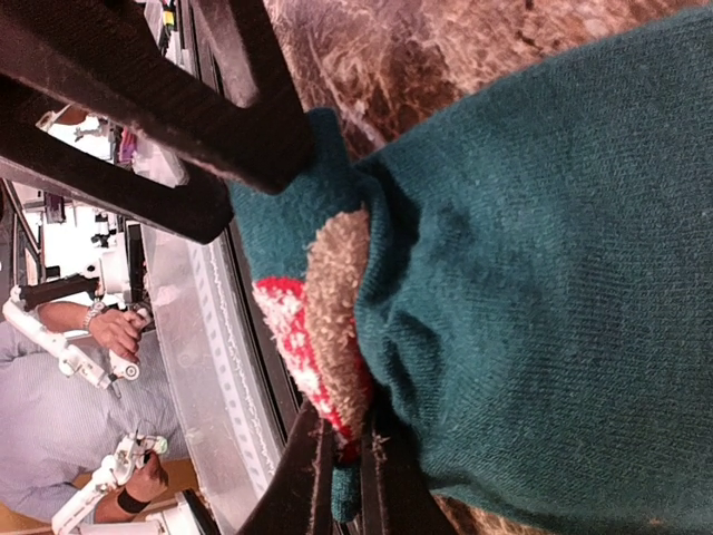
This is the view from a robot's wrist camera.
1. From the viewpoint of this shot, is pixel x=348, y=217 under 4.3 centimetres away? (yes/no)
No.
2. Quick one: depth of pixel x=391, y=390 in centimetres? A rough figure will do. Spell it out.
Seven centimetres.
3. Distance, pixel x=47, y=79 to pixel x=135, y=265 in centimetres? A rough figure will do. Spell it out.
Seventy-eight centimetres.
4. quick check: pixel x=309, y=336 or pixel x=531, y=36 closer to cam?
Pixel x=531, y=36.
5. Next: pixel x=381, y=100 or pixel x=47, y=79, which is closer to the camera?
Pixel x=47, y=79.
